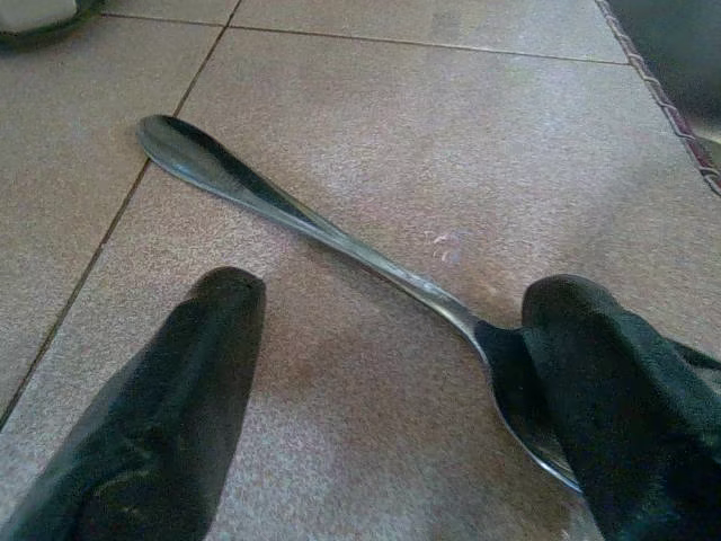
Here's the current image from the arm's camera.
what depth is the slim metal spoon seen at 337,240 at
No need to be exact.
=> around 0.13 metres
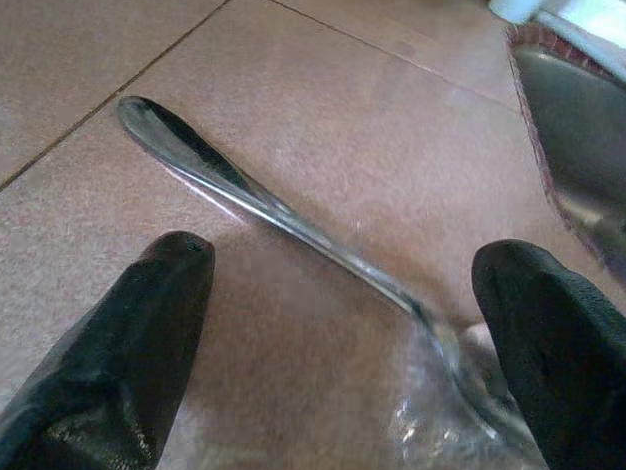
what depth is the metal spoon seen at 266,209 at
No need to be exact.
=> around 0.13 metres
